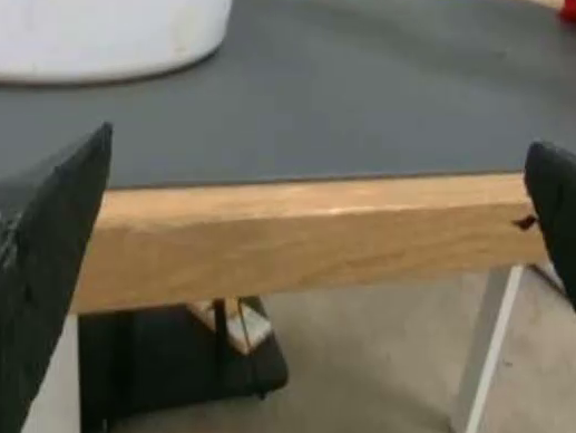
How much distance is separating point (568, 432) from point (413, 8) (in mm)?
1151

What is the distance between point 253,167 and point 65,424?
964 millimetres

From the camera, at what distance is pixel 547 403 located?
1396 millimetres

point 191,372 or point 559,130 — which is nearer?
point 559,130

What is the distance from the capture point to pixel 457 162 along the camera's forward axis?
0.734 feet

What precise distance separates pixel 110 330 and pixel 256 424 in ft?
1.210

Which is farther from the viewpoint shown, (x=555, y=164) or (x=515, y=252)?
(x=515, y=252)

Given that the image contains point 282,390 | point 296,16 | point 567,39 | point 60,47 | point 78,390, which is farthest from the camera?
point 282,390

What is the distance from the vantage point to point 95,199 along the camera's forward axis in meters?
0.119

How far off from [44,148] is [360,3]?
1.064 feet

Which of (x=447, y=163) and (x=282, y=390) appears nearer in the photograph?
(x=447, y=163)

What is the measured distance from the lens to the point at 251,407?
1244mm

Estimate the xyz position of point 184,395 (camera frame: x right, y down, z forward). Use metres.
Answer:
(-0.222, 0.283, 1.171)

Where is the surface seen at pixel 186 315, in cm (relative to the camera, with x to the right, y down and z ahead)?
(-24.9, 17.8, 133.6)

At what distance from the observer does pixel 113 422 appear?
1.158 m

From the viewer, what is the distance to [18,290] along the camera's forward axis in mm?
88

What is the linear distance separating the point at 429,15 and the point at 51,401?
86.5 cm

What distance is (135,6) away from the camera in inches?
8.84

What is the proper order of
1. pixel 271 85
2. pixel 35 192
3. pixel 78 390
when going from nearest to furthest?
pixel 35 192 < pixel 271 85 < pixel 78 390

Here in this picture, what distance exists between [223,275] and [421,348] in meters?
1.376

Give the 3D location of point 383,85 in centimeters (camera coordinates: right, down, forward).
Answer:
(5.1, -5.3, 28.9)

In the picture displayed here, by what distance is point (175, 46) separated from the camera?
0.250m

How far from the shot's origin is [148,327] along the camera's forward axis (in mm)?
1296
